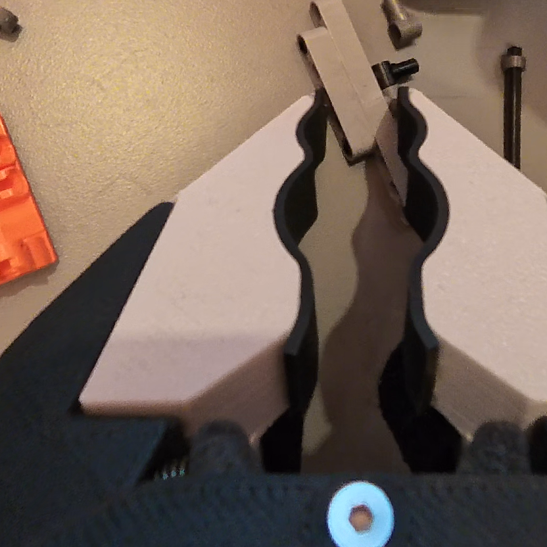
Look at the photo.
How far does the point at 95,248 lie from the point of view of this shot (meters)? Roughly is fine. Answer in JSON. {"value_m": 0.14}
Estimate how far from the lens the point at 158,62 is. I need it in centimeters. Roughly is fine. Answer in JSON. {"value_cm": 14}
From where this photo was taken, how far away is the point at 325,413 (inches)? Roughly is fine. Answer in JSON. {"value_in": 6}
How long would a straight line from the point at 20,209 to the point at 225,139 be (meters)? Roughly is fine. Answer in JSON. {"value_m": 0.05}
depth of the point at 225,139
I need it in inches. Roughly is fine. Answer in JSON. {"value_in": 6}
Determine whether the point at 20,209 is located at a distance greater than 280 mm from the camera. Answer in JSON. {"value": false}
